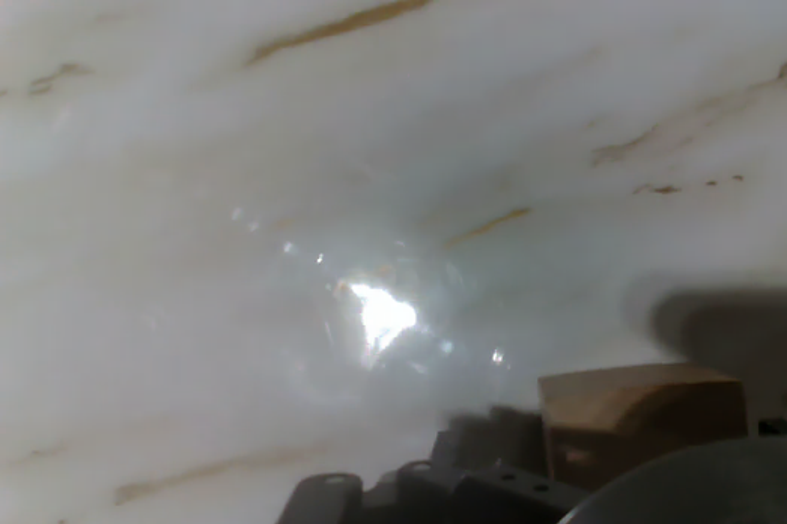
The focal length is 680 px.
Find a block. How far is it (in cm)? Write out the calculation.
Position in the image: (626, 414)
Endpoints: (546, 436), (746, 411)
Apparent size = sqrt((746 - 546)**2 + (436 - 411)**2) = 202 px
Actual size ~ 5.9 cm
Distance = focal length * actual size / apparent size = 680 * 5.9 / 202 = 19.9 cm
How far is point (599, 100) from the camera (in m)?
0.266
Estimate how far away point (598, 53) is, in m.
0.267
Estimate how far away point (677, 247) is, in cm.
26.1
